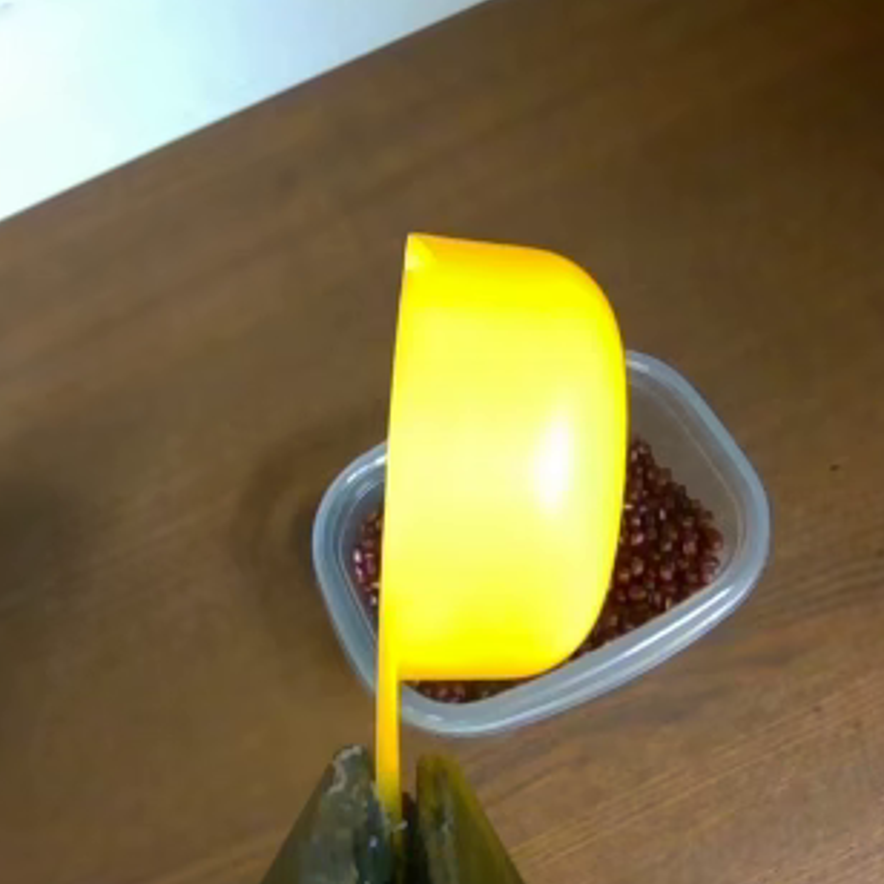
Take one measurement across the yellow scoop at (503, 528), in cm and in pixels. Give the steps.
Real span ≈ 2.6 cm
Opposite edges: (386, 522), (616, 534)
Span in pixels = √((616 − 386)² + (534 − 522)²) = 230 px
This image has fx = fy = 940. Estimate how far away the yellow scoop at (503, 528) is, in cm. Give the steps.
Distance = focal length × real span ÷ span in pixels = 940 × 2.6 ÷ 230 = 10.6 cm
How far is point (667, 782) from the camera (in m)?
0.367
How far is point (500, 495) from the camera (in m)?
0.099
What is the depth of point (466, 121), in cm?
53.8
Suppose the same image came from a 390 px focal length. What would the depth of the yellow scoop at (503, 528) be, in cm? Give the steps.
Distance = focal length × real span ÷ span in pixels = 390 × 2.6 ÷ 230 = 4.4 cm
